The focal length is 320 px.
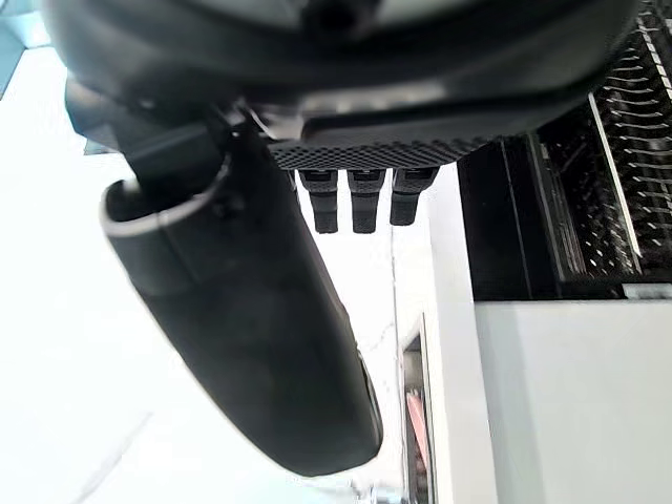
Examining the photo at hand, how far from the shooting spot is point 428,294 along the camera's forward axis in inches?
14.78

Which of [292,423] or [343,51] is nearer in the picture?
[343,51]

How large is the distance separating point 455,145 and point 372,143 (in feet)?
0.06

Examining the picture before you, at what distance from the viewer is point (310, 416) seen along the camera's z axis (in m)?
0.07

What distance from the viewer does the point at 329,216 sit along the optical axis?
0.17 metres

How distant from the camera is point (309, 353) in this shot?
6.7 centimetres

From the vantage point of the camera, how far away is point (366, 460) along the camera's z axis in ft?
0.28

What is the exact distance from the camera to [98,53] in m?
0.04

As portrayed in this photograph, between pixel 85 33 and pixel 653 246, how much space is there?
0.56 m

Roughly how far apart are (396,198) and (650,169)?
1.640ft

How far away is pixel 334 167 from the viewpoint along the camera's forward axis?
0.10 m

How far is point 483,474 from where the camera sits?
312 millimetres

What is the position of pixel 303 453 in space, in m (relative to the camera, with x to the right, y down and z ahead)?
(-0.009, 0.047, 0.077)

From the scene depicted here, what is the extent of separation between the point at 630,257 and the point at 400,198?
42.6 centimetres

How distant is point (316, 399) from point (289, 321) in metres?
0.02

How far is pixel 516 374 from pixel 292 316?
377mm

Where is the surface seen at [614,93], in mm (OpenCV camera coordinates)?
(421, -256, 477)

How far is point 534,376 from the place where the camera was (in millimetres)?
354

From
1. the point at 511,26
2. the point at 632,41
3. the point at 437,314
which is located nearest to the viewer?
the point at 511,26

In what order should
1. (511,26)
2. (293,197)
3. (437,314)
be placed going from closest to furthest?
(511,26), (293,197), (437,314)

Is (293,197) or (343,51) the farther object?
(293,197)

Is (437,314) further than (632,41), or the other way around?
(632,41)

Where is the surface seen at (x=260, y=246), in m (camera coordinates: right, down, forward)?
(-0.015, -0.002, 0.057)
